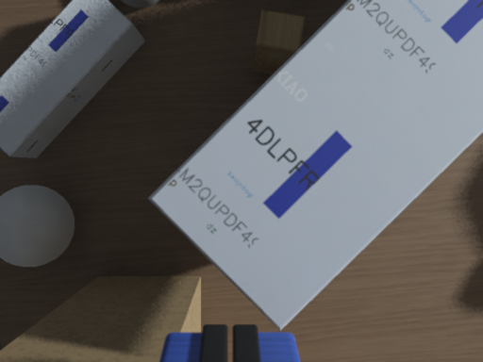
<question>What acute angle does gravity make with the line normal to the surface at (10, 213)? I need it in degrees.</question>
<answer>roughly 23°</answer>
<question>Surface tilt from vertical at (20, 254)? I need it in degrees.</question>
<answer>roughly 55°</answer>
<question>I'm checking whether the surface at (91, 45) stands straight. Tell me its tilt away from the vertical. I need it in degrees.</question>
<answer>roughly 90°</answer>
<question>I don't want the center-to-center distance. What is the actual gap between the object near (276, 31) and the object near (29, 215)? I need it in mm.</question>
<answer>roughly 115 mm</answer>
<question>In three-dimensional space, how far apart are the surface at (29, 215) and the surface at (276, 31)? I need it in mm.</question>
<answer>roughly 136 mm</answer>
